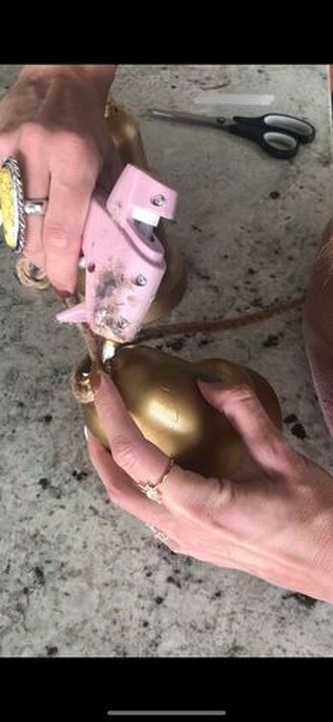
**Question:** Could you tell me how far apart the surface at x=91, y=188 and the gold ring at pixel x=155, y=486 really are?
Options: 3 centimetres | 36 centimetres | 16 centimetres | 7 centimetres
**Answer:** 16 centimetres

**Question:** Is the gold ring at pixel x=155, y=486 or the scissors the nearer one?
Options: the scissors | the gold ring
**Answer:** the gold ring

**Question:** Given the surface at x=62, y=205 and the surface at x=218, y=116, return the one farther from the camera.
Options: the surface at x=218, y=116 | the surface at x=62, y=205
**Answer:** the surface at x=218, y=116

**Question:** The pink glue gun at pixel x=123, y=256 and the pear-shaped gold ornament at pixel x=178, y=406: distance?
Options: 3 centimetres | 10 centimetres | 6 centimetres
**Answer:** 10 centimetres

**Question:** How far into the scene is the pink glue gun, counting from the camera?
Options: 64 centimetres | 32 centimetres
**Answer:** 64 centimetres

